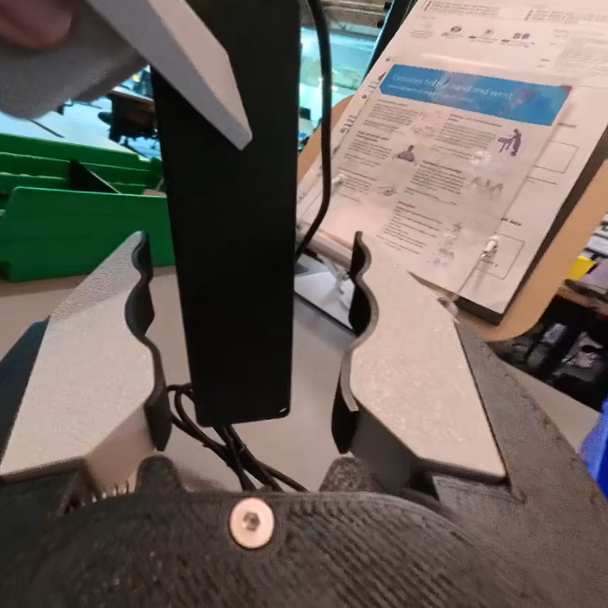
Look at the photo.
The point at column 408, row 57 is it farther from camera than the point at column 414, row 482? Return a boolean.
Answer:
true
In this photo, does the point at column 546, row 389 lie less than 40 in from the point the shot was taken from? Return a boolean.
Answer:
true
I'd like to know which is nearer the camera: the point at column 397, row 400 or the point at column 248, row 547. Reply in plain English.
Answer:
The point at column 248, row 547, it seems.
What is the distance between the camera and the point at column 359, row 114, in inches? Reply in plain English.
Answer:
The depth is 20.0 in.
